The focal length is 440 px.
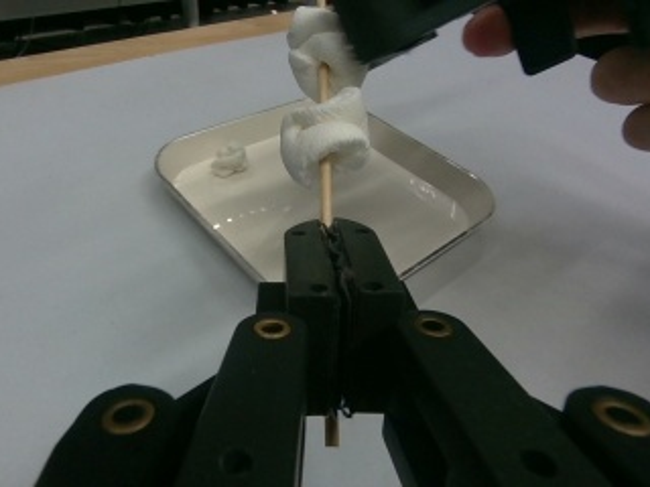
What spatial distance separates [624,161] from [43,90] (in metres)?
0.435

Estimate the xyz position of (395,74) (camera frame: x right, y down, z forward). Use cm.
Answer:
(6.3, -15.4, 40.8)

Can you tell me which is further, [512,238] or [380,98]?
[380,98]

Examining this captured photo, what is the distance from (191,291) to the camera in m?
0.201

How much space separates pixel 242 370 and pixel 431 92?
0.374 metres

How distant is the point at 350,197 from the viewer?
26.4cm

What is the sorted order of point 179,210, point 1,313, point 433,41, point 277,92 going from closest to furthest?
point 1,313
point 179,210
point 277,92
point 433,41

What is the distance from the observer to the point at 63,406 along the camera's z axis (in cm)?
15.4

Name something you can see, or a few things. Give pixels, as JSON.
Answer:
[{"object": "thin wooden skewer", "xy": [326, 197]}]

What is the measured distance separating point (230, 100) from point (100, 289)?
19.7 cm

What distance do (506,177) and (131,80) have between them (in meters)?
0.291

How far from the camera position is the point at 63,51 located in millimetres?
405

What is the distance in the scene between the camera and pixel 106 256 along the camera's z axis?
8.20 inches

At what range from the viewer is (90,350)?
172 mm

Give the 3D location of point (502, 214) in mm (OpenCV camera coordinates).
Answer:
(106, -18, 276)

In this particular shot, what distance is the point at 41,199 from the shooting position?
0.755 ft

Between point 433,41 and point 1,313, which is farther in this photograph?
point 433,41

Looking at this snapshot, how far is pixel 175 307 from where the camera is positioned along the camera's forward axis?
0.193 meters
